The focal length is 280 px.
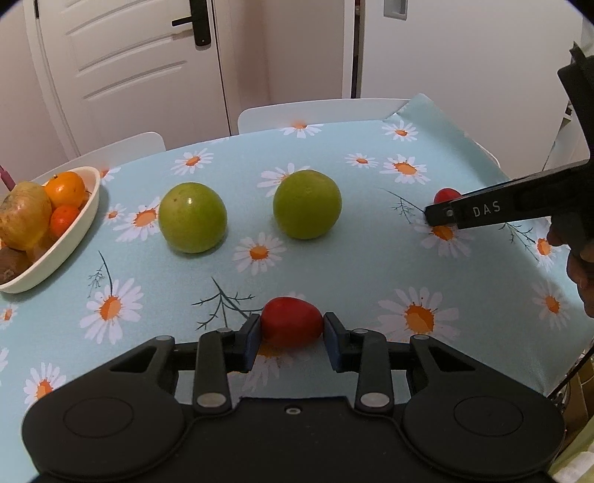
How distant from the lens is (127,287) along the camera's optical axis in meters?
0.19

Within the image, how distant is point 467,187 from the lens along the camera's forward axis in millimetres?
271

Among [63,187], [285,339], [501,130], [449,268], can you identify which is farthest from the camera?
[501,130]

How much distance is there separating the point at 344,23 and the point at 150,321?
460 millimetres

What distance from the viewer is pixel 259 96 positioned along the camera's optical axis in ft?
3.50

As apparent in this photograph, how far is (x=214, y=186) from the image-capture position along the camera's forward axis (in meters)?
0.28

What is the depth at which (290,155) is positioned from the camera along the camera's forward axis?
0.31 meters

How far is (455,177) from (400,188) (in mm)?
91

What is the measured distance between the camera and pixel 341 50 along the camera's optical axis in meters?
0.35

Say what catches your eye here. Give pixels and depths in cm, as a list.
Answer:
- white bowl (80, 230): 21.0 cm
- daisy-print tablecloth (353, 268): 20.2 cm
- oval red fruit (291, 321): 14.1 cm

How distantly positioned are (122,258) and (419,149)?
37.0 centimetres

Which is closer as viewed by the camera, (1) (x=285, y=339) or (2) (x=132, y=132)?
(1) (x=285, y=339)

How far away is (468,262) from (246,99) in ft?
3.81

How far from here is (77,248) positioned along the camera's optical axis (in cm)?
22.6

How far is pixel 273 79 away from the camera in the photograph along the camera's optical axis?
89.4 centimetres

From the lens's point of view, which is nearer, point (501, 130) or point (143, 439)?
point (143, 439)

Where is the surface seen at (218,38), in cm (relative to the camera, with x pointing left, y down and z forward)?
(29.9, -87.0, 81.4)

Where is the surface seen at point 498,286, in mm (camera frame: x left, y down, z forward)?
(-169, 23, 183)
